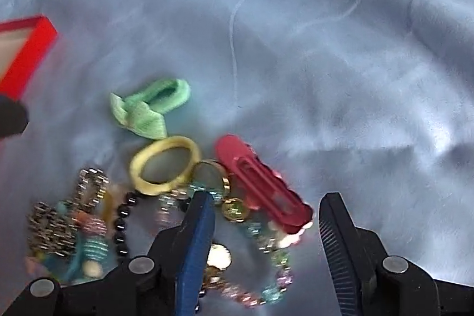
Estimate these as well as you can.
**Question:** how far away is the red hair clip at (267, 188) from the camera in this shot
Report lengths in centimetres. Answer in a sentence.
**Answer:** The camera is separated from the red hair clip at (267, 188) by 14.4 cm.

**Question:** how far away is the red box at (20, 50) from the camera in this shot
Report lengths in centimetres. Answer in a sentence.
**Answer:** The camera is separated from the red box at (20, 50) by 25.5 cm.

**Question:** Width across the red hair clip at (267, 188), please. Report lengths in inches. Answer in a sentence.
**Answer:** Edge to edge, the red hair clip at (267, 188) spans 0.7 in.

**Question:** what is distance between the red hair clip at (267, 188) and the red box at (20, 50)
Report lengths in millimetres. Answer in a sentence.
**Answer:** The distance from the red hair clip at (267, 188) to the red box at (20, 50) is 268 mm.

